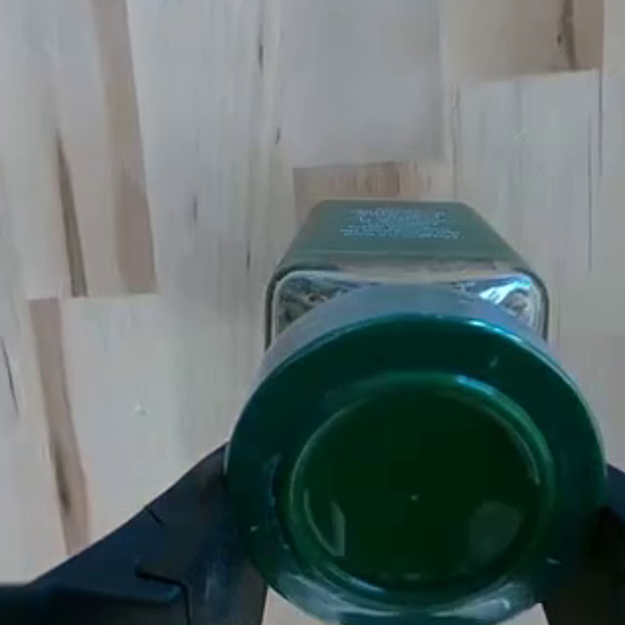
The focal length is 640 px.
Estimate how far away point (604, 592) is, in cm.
7.4
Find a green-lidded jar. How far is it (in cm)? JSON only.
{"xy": [418, 463], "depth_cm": 7.7}
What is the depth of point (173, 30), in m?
0.181
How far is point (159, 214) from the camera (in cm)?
19.2
